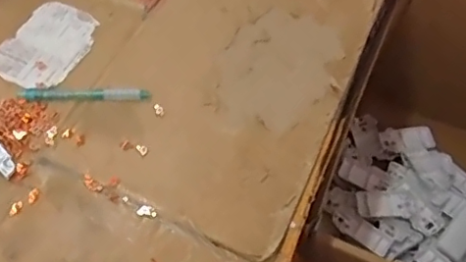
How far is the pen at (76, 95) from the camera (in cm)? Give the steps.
Opposite edges: (18, 94), (150, 94)
True size across the line of sight ≈ 13.4 cm
Size in the image = 150 - 18 = 132 px
Focal length ≈ 560 px
Depth = focal length * true size / size in the image = 560 * 13.4 / 132 = 56.8 cm
